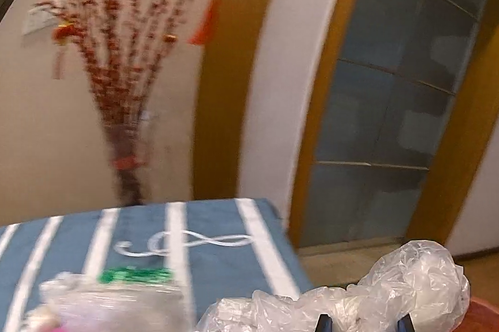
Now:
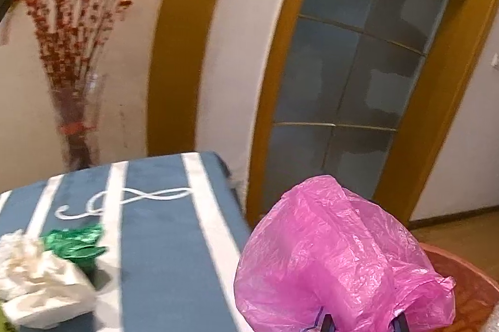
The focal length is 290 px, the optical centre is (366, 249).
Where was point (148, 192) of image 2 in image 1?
[210, 237]
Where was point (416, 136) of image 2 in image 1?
[448, 176]
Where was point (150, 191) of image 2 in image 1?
[212, 236]
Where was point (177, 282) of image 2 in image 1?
hidden
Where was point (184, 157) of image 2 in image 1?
[238, 202]
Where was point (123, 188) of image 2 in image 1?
[185, 230]
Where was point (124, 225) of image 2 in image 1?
[191, 269]
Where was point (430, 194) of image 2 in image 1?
[460, 231]
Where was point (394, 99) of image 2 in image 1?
[426, 139]
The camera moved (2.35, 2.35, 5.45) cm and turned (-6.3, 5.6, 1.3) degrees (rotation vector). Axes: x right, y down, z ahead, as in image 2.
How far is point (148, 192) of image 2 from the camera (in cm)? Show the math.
Match in image 1: (210, 237)
Lens distortion: too large to triangulate
Depth by eye ≈ 29.9 cm
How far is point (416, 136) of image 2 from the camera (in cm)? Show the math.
Match in image 1: (448, 176)
Lens distortion: too large to triangulate
Depth by eye ≈ 154.0 cm
